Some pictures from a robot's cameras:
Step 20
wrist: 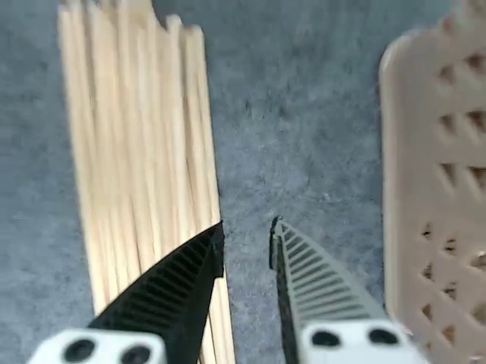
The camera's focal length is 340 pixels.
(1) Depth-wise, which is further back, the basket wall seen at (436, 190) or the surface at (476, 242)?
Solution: The basket wall seen at (436, 190)
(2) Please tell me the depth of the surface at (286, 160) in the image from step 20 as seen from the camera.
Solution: Approx. 16.2 cm
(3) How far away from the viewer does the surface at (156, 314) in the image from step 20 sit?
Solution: Approx. 8.6 cm
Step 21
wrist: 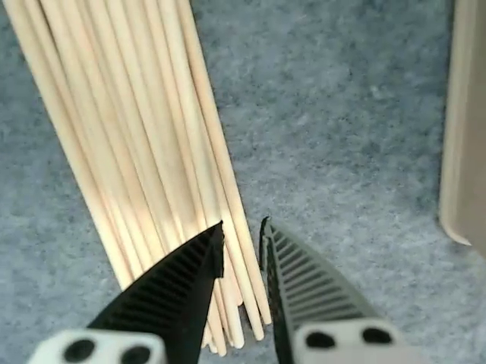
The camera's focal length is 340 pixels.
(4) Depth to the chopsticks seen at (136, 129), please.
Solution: Approx. 12.3 cm
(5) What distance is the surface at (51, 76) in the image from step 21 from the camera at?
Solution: Approx. 11.9 cm
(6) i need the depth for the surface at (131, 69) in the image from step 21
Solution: Approx. 11.5 cm
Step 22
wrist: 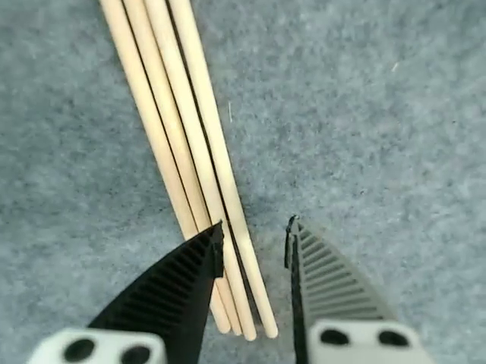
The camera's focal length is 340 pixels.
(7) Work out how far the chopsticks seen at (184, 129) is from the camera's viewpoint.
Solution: Approx. 11.7 cm
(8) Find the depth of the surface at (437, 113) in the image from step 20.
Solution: Approx. 11.9 cm
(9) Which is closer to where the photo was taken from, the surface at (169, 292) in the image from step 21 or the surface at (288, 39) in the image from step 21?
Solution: The surface at (169, 292) in the image from step 21
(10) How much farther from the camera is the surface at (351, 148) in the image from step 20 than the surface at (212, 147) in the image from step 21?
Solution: 3.2 cm
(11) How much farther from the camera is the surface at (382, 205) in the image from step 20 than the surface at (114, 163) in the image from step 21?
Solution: 3.1 cm
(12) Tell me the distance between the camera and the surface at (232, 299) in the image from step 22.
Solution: Approx. 15.0 cm
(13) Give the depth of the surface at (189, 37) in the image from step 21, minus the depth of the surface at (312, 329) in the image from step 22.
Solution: 3.7 cm
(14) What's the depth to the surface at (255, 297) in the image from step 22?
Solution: Approx. 14.7 cm
